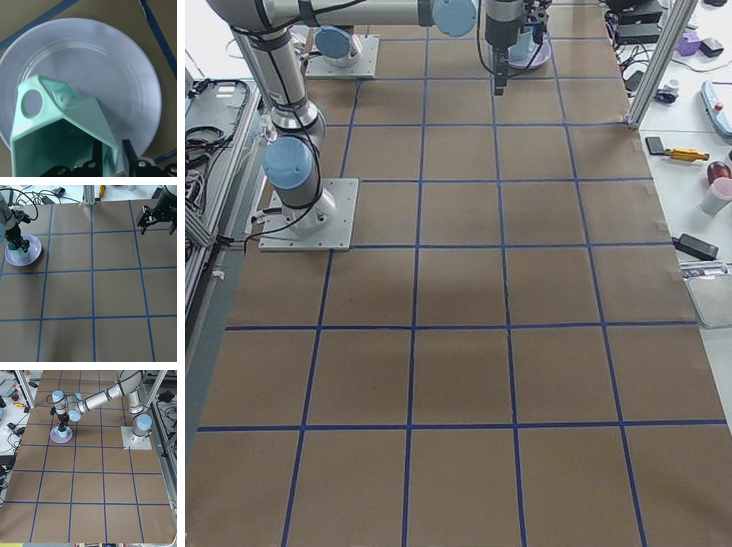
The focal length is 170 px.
### Where is the plate at (105, 59) relative to my fingertips, in my own frame? (Unit: m) Roughly is fine.
left by 0.00 m, then up by 0.09 m, then forward by 0.06 m

### What distance is the cup at (65, 126) from the robot's fingertips? (Unit: m) Roughly is fine.
0.08 m

